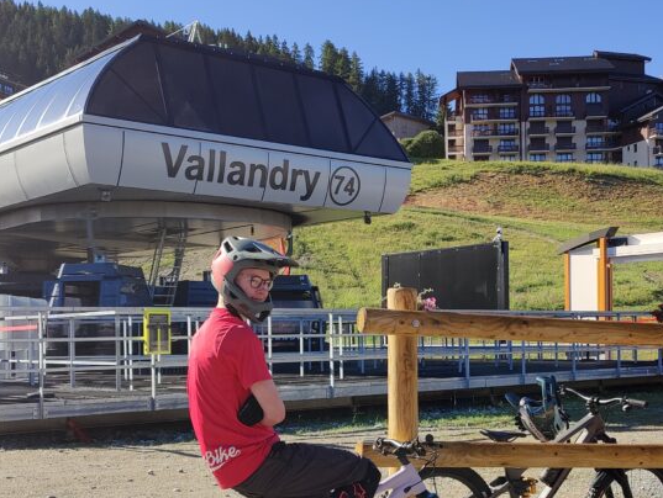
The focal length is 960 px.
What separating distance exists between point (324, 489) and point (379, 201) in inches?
776

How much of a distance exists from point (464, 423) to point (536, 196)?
61016mm

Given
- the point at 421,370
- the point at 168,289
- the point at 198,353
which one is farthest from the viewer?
the point at 168,289

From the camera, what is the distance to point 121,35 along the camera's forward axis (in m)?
31.8

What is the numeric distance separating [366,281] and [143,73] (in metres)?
24.4

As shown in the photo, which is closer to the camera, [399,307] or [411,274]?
[399,307]

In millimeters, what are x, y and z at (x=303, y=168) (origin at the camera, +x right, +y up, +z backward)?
(-631, 1764, -21388)

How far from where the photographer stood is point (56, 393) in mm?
13719

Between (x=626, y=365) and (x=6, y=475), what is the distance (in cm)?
1441

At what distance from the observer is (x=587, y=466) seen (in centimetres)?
453

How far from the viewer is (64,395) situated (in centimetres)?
1357

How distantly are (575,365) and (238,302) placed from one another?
15673 mm

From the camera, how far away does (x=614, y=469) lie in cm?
496

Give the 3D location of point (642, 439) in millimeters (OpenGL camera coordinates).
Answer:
(3657, -2243, -11102)

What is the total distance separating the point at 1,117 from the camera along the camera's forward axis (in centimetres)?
2225

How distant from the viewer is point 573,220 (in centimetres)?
6456

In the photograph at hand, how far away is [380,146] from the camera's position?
23347 mm

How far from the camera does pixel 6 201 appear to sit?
20.7 meters

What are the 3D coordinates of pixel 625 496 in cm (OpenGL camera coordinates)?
(163, -137, -521)

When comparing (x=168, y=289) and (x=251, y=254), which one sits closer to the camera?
(x=251, y=254)

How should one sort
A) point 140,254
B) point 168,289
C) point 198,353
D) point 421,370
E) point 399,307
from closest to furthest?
point 198,353 → point 399,307 → point 421,370 → point 168,289 → point 140,254

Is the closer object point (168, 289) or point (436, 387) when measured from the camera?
point (436, 387)

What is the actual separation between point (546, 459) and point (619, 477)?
97 centimetres
